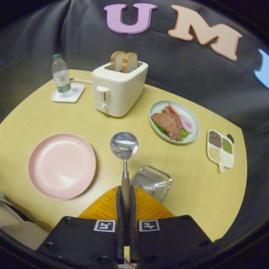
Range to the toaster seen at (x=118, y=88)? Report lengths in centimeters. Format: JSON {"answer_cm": 31.4}
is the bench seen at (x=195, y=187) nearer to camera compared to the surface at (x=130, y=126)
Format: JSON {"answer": true}
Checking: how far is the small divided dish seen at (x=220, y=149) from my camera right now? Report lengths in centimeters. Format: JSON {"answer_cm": 38.1}
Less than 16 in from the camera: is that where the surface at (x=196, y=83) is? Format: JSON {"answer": false}
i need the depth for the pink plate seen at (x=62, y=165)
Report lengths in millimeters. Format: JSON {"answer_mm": 293}
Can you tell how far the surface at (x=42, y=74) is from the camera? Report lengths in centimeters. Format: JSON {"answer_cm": 57.0}
